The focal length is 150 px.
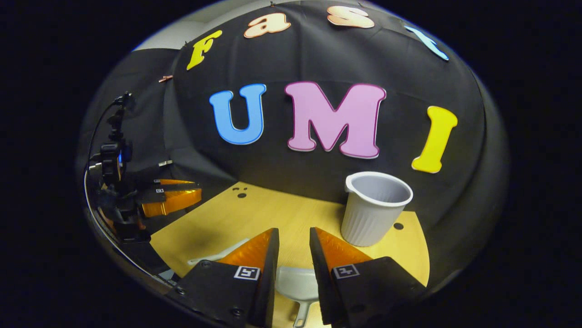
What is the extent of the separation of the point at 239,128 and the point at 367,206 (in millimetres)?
647

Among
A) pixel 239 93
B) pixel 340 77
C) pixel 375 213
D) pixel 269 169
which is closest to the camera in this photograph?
pixel 375 213

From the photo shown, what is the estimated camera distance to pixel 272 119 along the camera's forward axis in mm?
579

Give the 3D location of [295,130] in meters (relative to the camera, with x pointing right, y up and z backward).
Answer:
(0.019, 0.153, -0.569)

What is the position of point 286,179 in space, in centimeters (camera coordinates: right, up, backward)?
(-2.4, -9.2, -73.8)

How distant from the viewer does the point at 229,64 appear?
0.488 metres

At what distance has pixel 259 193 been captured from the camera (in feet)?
2.684

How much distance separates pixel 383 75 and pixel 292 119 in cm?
40.1

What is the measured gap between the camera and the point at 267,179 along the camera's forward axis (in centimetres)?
79.1

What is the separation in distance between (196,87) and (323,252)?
39.10 inches

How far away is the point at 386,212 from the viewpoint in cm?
31.9

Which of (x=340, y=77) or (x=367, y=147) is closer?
(x=340, y=77)

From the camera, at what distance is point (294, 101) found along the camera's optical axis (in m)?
0.505

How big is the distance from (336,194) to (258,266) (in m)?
0.640

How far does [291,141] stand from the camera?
60.4cm

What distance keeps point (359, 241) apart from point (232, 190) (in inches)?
30.08

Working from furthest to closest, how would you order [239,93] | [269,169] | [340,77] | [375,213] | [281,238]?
[269,169] → [239,93] → [281,238] → [340,77] → [375,213]

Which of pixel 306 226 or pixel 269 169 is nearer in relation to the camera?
pixel 306 226

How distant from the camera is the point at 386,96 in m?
0.363

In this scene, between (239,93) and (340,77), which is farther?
(239,93)

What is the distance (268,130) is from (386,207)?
555mm

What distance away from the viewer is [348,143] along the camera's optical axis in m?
0.516

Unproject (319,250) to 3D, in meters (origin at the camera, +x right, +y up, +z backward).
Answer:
(0.023, -0.077, -0.095)
